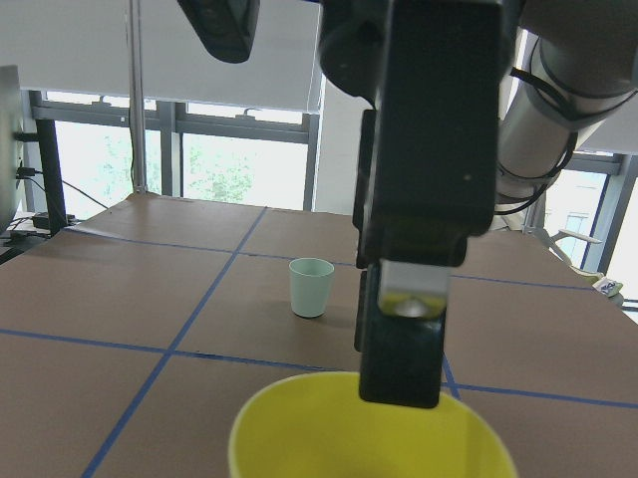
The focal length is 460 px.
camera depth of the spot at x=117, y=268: 0.89 meters
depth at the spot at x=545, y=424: 0.59 meters
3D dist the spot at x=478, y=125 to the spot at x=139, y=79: 1.39 meters
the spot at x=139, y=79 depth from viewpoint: 1.32 meters
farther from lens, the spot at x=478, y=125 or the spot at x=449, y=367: the spot at x=449, y=367
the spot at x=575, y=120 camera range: 0.37 meters
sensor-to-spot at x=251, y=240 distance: 1.12 meters
